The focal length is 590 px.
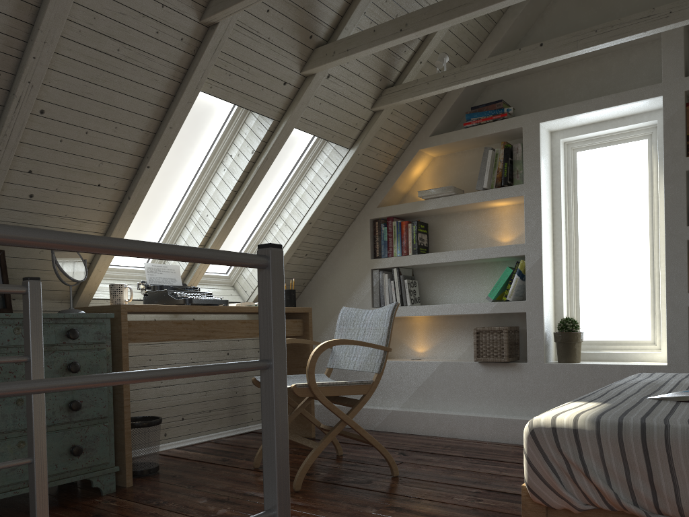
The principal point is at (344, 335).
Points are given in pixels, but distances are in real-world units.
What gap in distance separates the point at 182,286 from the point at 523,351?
2015mm

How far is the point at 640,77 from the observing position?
3.14 metres

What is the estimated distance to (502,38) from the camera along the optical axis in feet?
11.1

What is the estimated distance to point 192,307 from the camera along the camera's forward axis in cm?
290

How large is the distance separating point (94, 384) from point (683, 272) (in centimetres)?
292

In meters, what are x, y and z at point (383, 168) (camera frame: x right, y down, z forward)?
(0.25, -1.06, 3.75)

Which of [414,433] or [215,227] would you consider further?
[414,433]

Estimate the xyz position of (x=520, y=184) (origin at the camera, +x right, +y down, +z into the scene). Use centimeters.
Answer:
(100, -86, 335)

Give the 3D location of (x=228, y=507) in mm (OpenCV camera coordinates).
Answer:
(-446, 660, 2275)

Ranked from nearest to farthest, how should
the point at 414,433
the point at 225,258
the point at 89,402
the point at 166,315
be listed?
the point at 225,258 → the point at 89,402 → the point at 166,315 → the point at 414,433

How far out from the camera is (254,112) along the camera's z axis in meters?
2.79

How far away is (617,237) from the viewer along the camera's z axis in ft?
11.1

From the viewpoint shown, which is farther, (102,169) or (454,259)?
(454,259)

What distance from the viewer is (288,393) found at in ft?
12.3

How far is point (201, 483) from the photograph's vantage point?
2.64 metres

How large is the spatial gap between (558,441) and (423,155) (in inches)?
108

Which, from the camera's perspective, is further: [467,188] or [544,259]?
[467,188]

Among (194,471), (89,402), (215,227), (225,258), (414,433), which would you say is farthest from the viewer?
(414,433)

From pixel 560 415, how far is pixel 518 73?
8.75 feet

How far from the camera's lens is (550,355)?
3.35 m

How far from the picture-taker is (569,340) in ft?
10.5

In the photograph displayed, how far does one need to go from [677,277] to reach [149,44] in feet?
8.46

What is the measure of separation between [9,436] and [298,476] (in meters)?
1.10
